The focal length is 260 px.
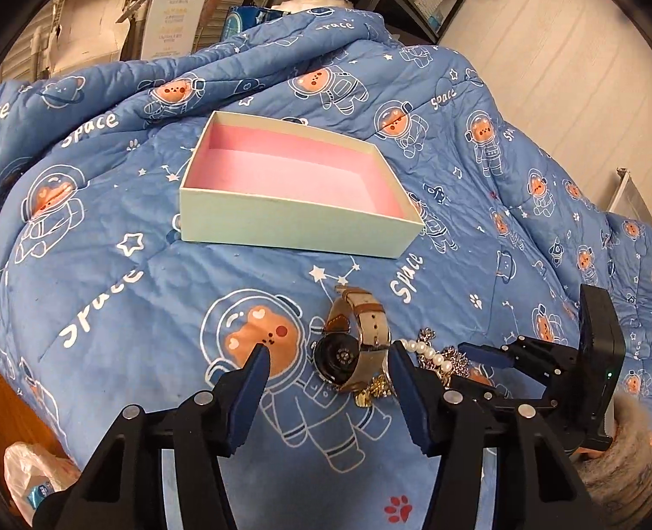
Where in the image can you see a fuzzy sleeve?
(632, 462)

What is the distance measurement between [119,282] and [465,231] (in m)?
0.425

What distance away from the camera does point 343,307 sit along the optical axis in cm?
16.7

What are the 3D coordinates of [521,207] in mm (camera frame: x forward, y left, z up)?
(446, -421, 131)

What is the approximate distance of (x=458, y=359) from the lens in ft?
0.687

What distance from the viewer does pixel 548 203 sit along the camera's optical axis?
41.9 cm

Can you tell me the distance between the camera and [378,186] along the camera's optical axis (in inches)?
11.47

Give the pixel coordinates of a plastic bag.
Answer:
[27,470]

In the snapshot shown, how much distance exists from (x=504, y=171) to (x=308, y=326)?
507 mm

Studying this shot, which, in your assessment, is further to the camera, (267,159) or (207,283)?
(267,159)

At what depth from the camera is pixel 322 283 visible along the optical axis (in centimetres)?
20.1

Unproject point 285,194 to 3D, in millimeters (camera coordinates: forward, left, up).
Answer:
(255, 41, 71)

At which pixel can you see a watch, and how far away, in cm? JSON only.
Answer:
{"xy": [339, 358], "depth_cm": 15.7}

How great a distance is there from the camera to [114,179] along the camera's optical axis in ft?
0.584

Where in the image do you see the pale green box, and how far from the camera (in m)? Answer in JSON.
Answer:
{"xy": [289, 222], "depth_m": 0.187}

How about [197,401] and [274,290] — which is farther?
[274,290]

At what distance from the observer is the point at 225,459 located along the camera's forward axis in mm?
100

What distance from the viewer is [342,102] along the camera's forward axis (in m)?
0.335

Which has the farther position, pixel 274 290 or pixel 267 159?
pixel 267 159

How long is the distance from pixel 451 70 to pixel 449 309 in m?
0.425

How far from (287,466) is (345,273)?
0.497 feet
